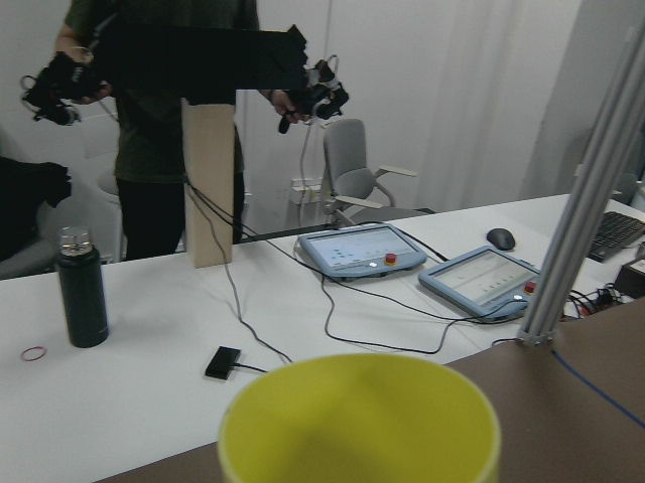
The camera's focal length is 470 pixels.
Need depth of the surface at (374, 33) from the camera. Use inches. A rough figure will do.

About 92 inches.

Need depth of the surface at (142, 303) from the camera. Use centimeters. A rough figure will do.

About 92 centimeters.

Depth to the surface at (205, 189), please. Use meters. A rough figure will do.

About 1.00 meters.

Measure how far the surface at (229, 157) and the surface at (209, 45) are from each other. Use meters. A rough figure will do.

About 0.23 meters.

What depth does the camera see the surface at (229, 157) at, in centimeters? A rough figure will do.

About 99 centimeters.

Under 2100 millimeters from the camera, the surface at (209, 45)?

Yes.

